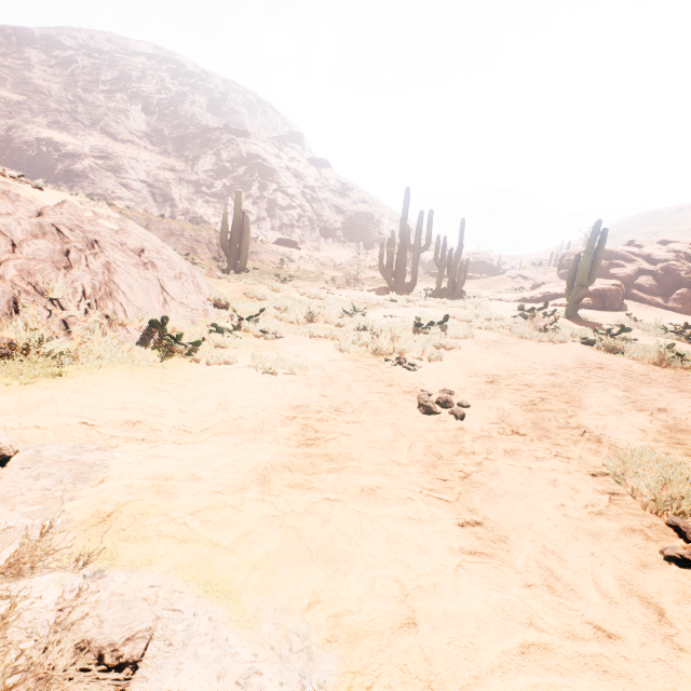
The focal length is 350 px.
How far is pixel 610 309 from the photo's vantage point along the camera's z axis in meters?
17.6

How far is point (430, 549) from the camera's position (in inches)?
70.4

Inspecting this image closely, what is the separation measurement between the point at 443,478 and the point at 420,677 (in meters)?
1.38

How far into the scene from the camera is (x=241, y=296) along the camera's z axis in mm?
10703

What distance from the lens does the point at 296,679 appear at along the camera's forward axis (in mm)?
1085

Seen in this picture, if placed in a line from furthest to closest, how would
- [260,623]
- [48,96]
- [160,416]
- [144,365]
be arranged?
[48,96] → [144,365] → [160,416] → [260,623]

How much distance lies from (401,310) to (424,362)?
18.5 feet

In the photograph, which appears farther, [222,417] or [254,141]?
[254,141]

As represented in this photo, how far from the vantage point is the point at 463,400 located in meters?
3.87

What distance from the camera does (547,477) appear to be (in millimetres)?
2547

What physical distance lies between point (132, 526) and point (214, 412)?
1732mm

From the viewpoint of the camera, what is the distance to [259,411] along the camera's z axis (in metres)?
3.26

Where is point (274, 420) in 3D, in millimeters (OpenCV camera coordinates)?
(-640, 679, 3127)

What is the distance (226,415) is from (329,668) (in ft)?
7.50

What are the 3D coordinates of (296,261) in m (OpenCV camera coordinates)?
(-4.26, -7.26, 29.97)

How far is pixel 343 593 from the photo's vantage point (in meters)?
1.47

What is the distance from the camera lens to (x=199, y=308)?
689 cm

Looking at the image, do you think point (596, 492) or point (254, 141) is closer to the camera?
point (596, 492)

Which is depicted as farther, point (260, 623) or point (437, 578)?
point (437, 578)

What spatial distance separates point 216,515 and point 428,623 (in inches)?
40.5

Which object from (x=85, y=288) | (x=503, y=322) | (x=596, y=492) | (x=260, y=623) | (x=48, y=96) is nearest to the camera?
(x=260, y=623)

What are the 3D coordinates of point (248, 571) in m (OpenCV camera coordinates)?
(-0.40, 0.93, 1.42)

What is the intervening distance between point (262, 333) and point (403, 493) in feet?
15.4
